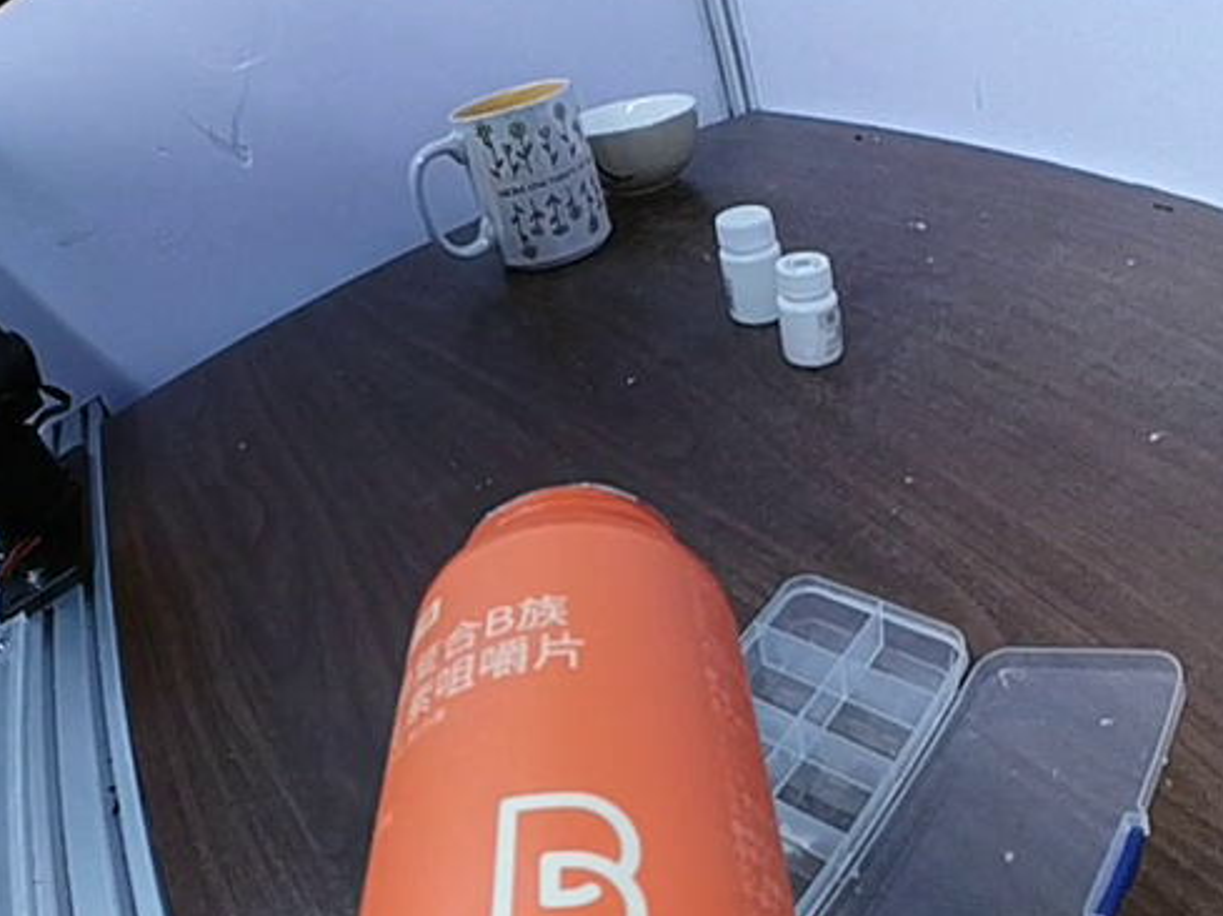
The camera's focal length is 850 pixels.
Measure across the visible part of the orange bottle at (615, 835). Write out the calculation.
Actual size ~ 4.5 cm
Endpoints: (376, 835), (776, 835)
Apparent size = 776 - 376 = 400 px
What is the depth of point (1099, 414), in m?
0.309
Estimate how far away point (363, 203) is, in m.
0.707
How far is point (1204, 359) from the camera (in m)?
0.316
